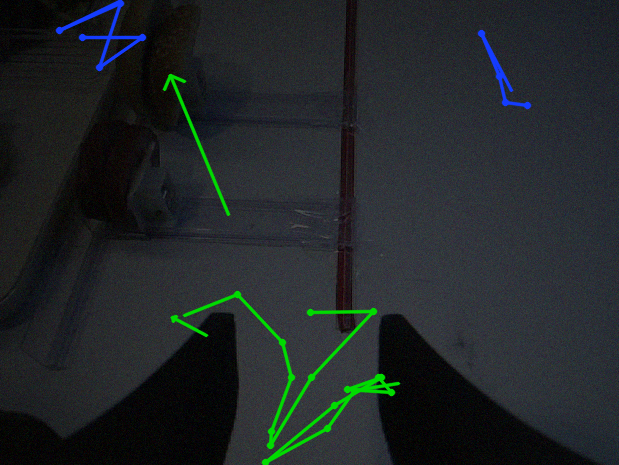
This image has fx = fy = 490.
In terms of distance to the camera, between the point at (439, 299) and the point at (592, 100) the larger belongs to the point at (592, 100).
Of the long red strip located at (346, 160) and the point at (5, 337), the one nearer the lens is the point at (5, 337).
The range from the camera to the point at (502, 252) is 0.330 metres.
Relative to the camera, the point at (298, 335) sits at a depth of 0.299 metres.
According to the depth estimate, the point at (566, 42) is 0.454 metres from the camera.
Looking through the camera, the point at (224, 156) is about 0.380 metres away.
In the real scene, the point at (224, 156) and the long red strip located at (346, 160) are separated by 0.095 metres, point to point.
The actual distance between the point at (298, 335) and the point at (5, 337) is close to 0.176 metres.
